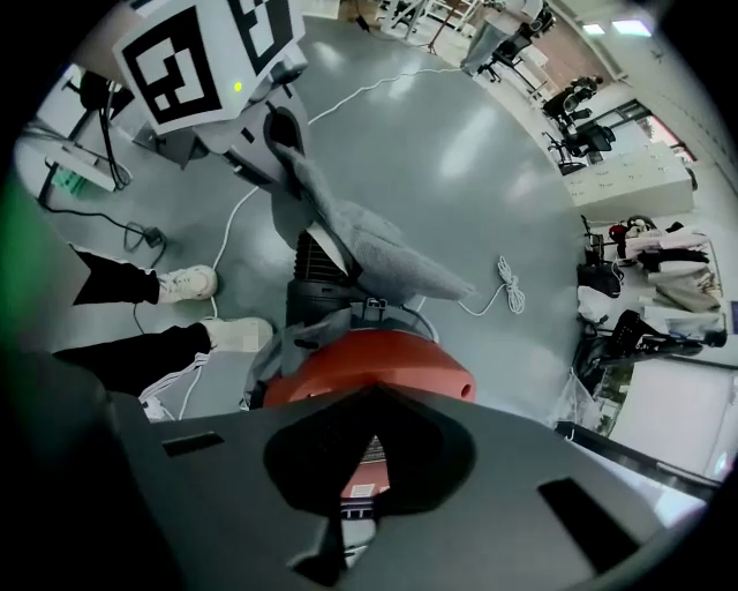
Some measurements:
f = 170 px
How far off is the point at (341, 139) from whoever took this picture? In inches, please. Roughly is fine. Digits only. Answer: 20
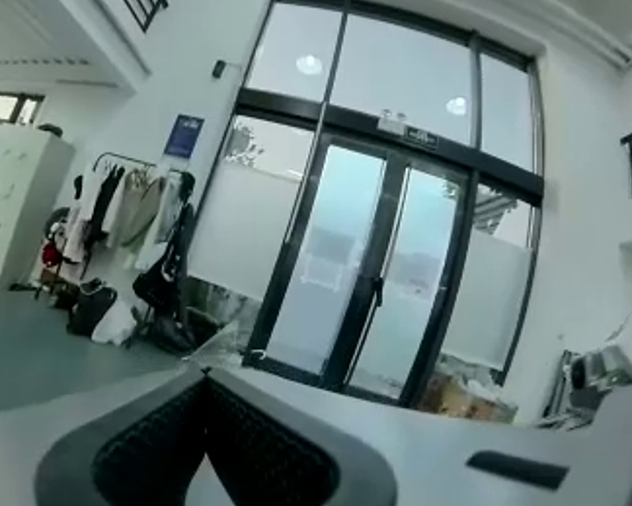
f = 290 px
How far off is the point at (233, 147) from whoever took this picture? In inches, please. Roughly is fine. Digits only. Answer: 122
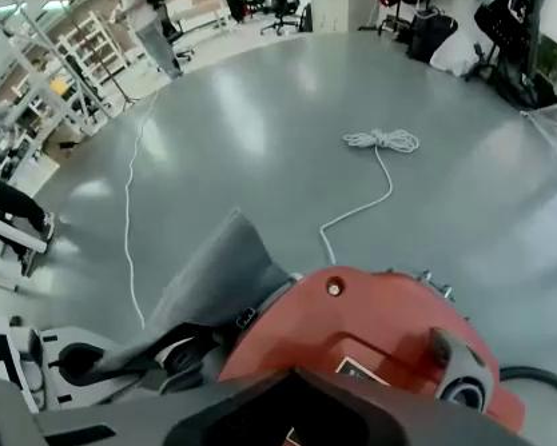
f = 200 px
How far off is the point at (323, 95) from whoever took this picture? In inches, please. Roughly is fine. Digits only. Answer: 40
